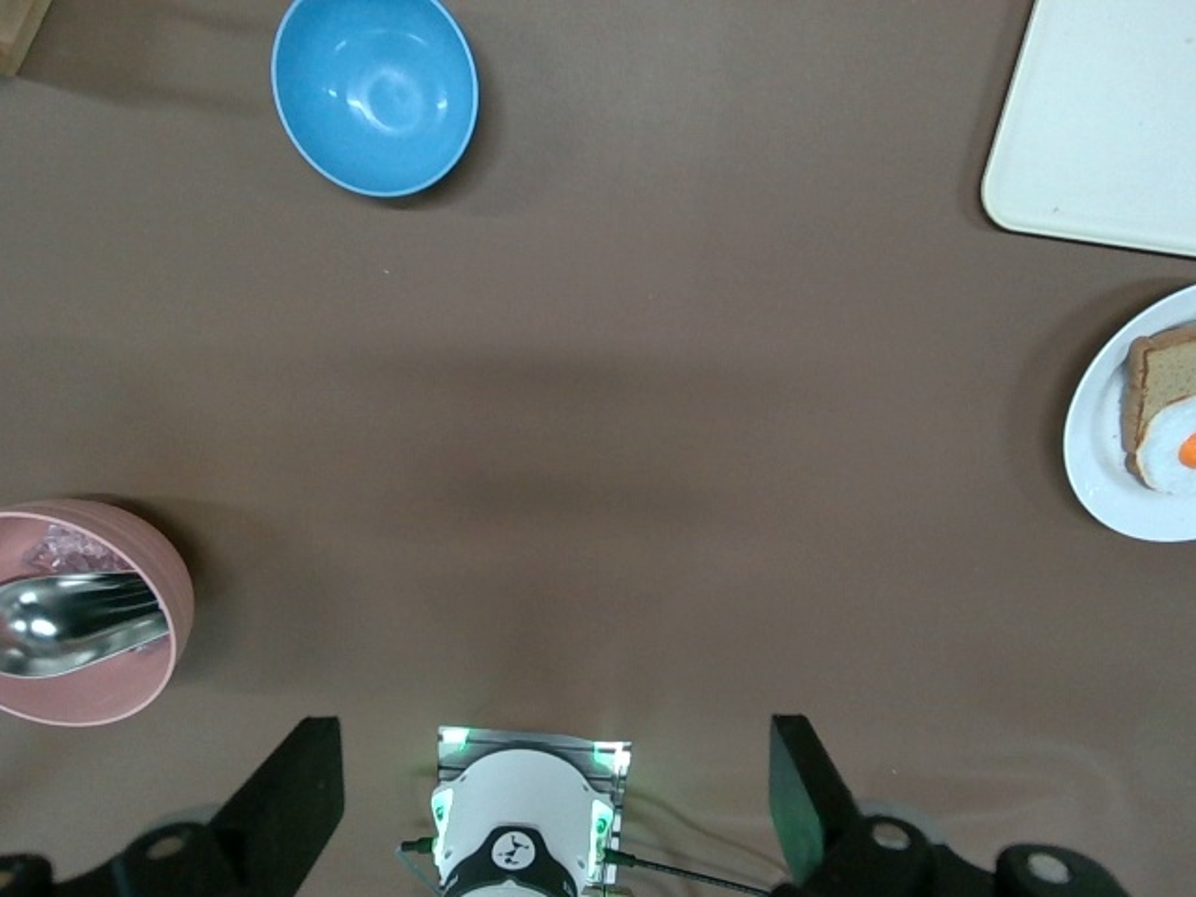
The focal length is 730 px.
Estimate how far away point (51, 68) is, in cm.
50.8
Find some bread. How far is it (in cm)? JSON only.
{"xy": [1161, 365], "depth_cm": 55.6}
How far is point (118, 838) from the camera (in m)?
0.763
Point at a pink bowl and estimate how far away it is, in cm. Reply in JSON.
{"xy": [109, 690], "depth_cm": 61.1}
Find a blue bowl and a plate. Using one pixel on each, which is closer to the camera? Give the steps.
Blue bowl: pixel (376, 75), depth ≈ 50.0 cm
Plate: pixel (1114, 496), depth ≈ 61.7 cm
Compare the depths: 50.0 < 61.7
Closer: blue bowl
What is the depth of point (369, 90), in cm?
50.4
